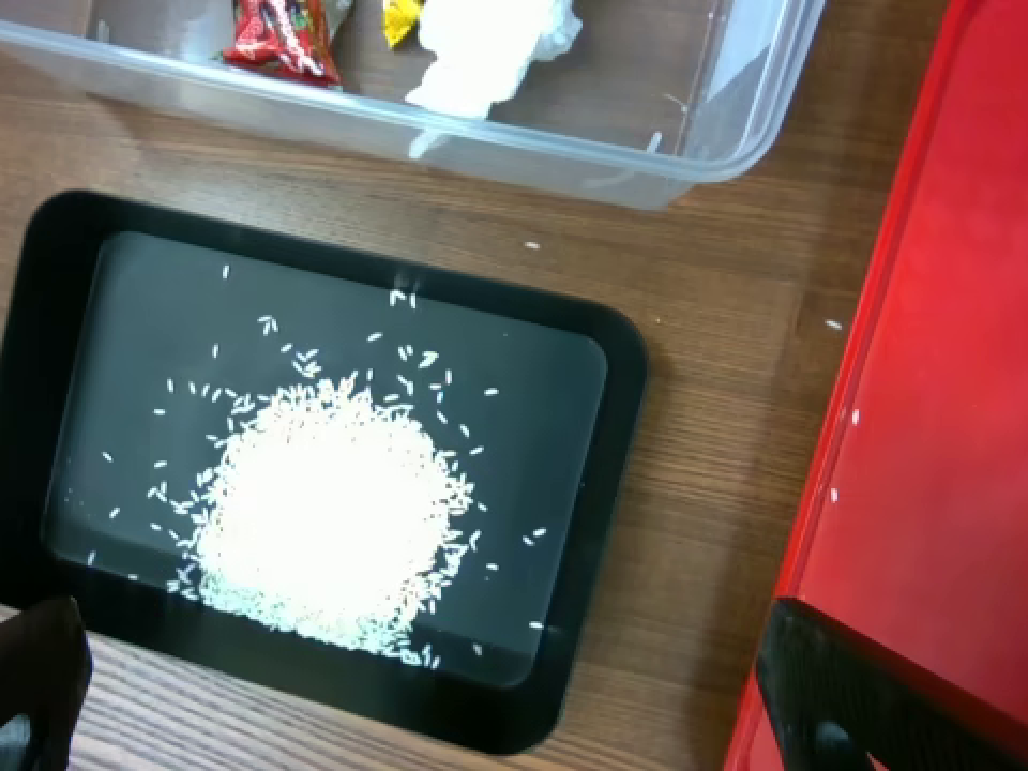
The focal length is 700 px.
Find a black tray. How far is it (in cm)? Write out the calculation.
Position in the image: (150, 285)
Endpoints: (244, 677), (350, 251)
Size in the image = sqrt((350 - 244)**2 + (677 - 251)**2) = 439 px
True size ~ 19.8 cm
Depth = focal length * true size / size in the image = 700 * 19.8 / 439 = 31.6 cm
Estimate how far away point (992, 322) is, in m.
0.29
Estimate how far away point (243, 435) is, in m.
0.33
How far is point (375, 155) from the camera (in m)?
0.32
